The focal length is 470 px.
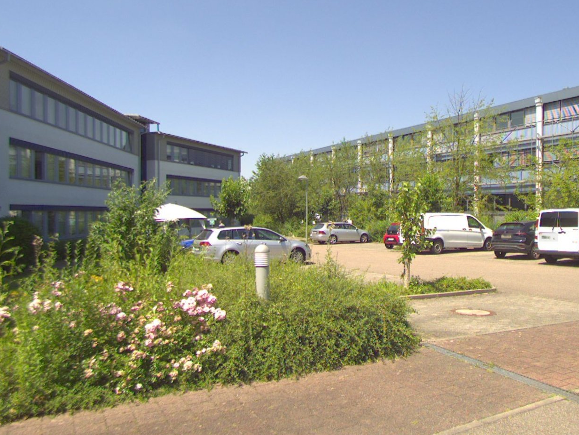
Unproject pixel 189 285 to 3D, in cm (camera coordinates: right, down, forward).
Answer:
(-124, 83, 603)

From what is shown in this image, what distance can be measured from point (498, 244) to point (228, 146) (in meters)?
42.1

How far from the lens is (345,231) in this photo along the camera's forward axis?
31787mm

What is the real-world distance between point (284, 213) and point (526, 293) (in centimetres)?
4260

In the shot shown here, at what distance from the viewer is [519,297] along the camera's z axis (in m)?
9.13

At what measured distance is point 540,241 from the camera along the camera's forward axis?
15260 mm

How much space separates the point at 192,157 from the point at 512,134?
32.1 metres

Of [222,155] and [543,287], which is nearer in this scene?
[543,287]

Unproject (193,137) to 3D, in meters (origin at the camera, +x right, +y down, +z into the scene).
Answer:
(-9.89, -8.00, 49.89)

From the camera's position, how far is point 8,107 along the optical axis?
80.0 feet

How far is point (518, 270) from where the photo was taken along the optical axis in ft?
44.1

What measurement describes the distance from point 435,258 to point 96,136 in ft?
88.8

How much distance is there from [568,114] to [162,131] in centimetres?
3492

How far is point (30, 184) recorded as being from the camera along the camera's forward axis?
2640 centimetres

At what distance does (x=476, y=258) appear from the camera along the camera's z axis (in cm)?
1782

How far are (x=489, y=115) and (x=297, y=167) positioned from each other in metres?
18.5

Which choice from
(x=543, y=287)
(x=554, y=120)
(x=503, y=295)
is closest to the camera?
(x=503, y=295)

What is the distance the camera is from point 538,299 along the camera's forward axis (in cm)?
894

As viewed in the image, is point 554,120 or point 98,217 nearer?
point 98,217

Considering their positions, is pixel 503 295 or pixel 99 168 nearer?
pixel 503 295

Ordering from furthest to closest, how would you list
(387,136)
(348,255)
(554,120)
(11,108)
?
(387,136)
(554,120)
(11,108)
(348,255)

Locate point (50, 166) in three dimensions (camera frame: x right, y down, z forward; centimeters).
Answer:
(-1386, -287, 2872)

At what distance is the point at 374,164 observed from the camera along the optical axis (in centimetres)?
4265
